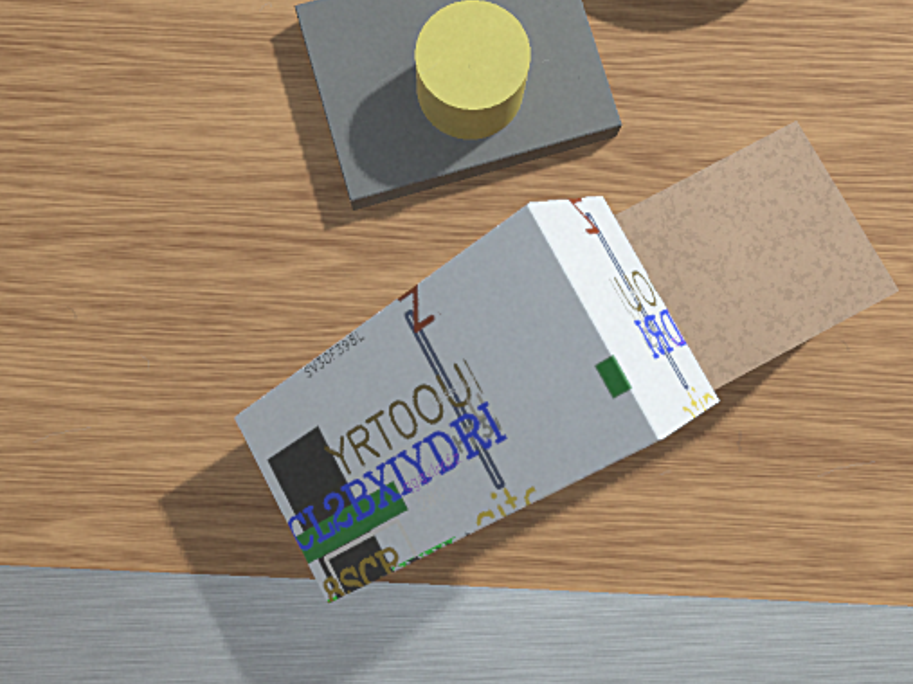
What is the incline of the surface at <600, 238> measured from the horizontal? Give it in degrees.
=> 52°
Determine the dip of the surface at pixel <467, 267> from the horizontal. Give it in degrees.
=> 38°
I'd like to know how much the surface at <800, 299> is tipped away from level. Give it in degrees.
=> 0°
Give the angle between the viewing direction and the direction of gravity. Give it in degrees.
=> 9°
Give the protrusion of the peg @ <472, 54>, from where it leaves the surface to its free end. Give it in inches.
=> 1 inch
